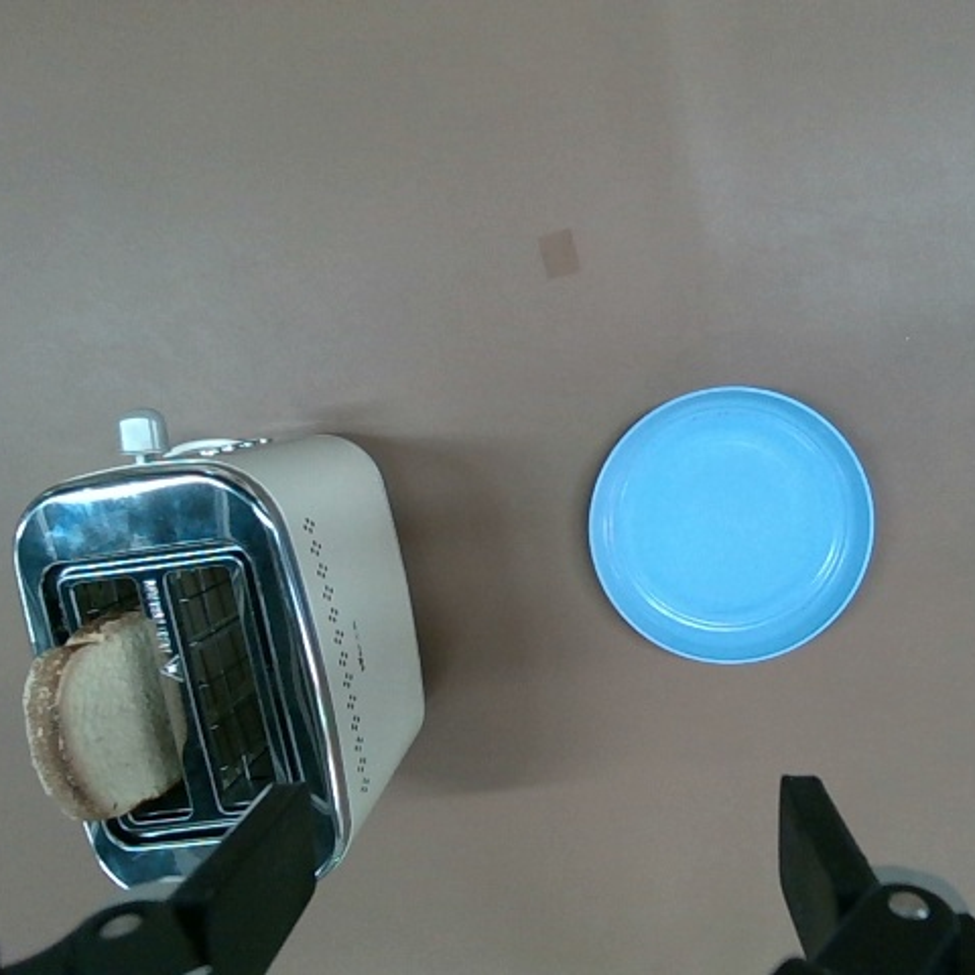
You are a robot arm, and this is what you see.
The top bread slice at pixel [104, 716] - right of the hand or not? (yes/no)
No
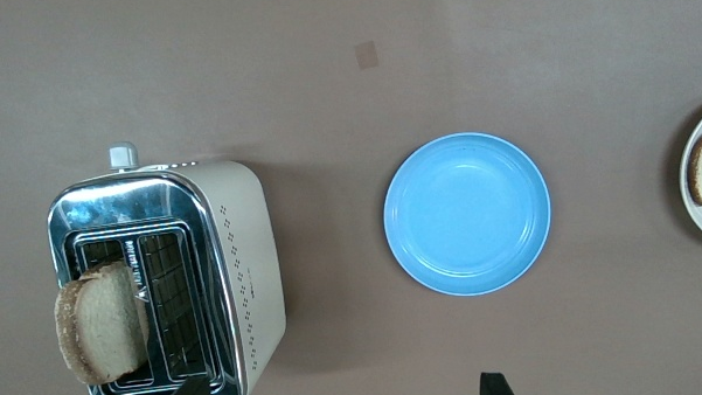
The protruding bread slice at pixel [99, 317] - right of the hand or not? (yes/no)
No
